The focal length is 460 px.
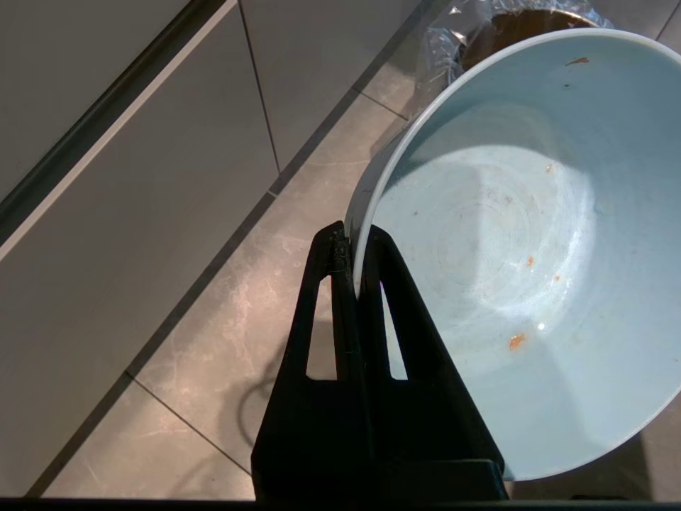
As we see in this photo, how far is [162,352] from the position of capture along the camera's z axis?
2.160ft

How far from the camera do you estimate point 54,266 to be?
32.7 centimetres

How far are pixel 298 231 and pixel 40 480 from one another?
0.506m

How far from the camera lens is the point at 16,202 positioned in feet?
0.885

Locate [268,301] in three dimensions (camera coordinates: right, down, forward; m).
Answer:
(-0.110, 0.071, 0.689)

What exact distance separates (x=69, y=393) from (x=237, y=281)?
0.942 ft

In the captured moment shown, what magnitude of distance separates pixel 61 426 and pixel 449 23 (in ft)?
1.939

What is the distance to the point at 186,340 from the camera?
66.6cm

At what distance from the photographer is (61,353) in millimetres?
400

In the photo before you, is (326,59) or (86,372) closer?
(86,372)

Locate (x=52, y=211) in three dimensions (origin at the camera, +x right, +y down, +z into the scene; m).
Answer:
(-0.190, -0.029, 0.292)

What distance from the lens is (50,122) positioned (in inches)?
10.03

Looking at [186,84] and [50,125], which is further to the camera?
[186,84]

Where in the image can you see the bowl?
[560,234]

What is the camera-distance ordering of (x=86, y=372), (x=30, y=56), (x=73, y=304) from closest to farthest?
1. (x=30, y=56)
2. (x=73, y=304)
3. (x=86, y=372)

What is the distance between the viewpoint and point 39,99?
0.789 ft

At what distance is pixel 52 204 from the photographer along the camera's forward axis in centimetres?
28.8

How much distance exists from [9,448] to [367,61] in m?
0.638
